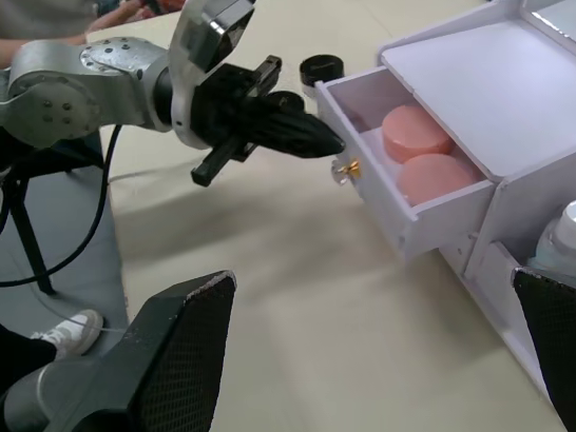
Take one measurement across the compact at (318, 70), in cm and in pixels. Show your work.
Physical span ≈ 5.2 cm
Endpoints: (301, 78), (342, 60)
Span in pixels = √((342 - 301)² + (78 - 60)²) = 45 px
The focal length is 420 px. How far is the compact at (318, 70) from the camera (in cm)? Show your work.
Depth = focal length × physical span / span in pixels = 420 × 5.2 / 45 = 48.5 cm
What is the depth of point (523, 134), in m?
0.256
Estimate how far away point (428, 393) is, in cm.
28.6
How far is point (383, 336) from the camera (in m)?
0.311
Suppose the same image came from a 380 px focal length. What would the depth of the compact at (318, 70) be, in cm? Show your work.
Depth = focal length × physical span / span in pixels = 380 × 5.2 / 45 = 43.9 cm
